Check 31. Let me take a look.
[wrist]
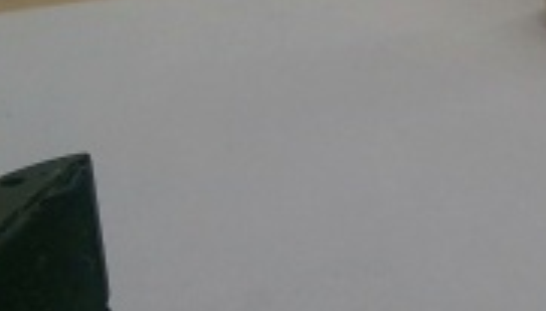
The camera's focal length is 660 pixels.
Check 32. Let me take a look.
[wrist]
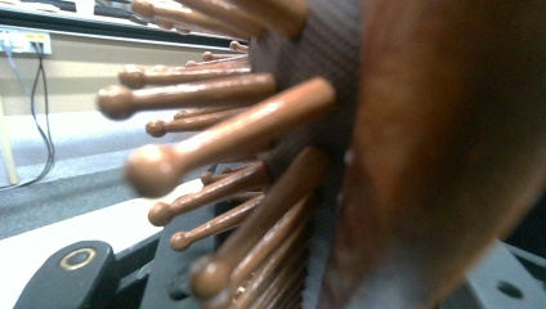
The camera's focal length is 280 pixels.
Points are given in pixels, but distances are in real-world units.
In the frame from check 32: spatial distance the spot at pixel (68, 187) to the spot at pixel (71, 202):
11.9 centimeters
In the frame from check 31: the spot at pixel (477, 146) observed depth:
25.9 centimeters
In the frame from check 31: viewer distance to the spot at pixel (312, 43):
35.6 centimeters
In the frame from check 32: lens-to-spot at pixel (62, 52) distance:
115.1 centimeters
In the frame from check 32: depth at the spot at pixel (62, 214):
115.4 centimeters
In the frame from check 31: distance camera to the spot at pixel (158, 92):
31.3 centimeters
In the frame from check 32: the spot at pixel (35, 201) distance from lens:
117.6 centimeters
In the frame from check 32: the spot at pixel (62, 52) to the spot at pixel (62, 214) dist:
67.5 centimeters
